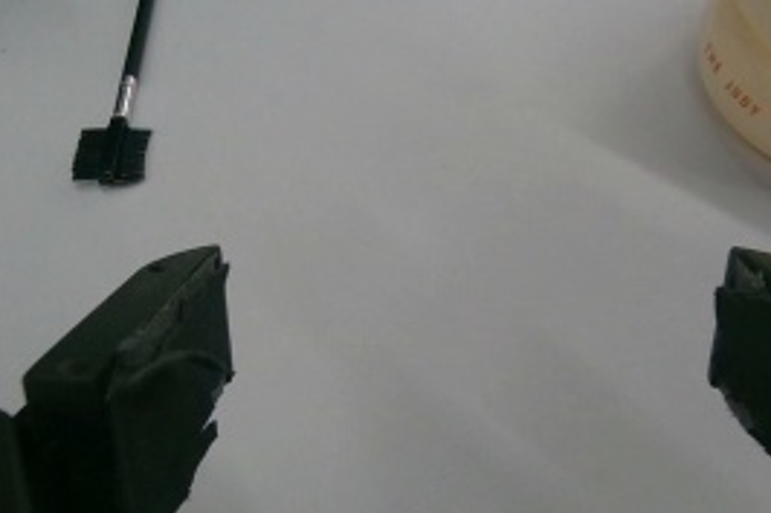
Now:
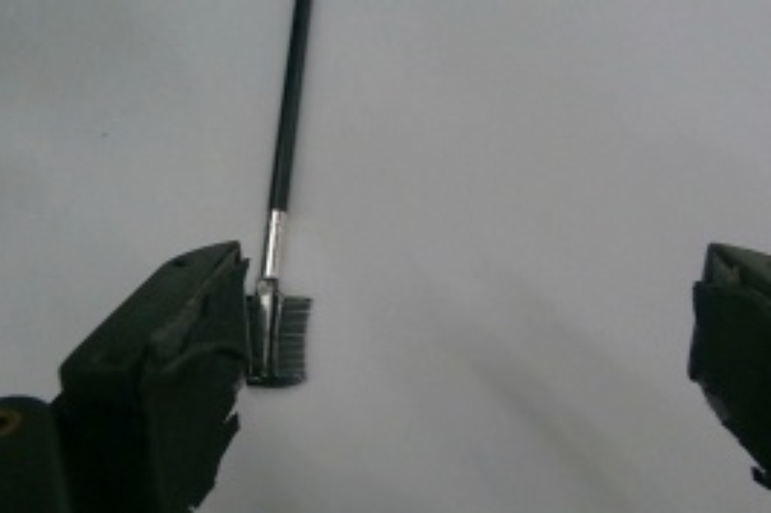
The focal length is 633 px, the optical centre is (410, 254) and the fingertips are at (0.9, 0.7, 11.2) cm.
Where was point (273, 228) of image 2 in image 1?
[128, 87]
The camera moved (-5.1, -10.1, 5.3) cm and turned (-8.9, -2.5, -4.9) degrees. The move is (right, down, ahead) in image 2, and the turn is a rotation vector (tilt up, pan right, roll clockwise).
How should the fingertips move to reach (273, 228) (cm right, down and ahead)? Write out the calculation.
In image 1: (128, 87)
Lens distortion: small
Without the rotation = (128, 87) rotated by (8.9, 2.5, 4.9) degrees = (165, -43)
Parallax in y = -43 - 228 = -271 px
Pixels from centre = -43 - 254 = -297 px
Depth = (focal length * move down - pixels from centre * move ahead) / parallax = (633 * (-10.1) - (-297) * 5.3) / (-271) = (-6393.3 - (-1574.1)) / (-271) = -4819.2 / (-271) = 17.8 cm
Right of the camera = (x - centre x) * depth / focal length = (273 - 410) * 17.8 / 633 = -3.9 cm
Down from the camera = (y - centre y) * depth / focal length = (228 - 254) * 17.8 / 633 = -0.7 cm
Offset = (right, down, depth) - fingertips = (-3.9, -0.7, 17.8) - (0.9, 0.7, 11.2) = (-4.8, -1.4, 6.6) cm
Between the fingers? no
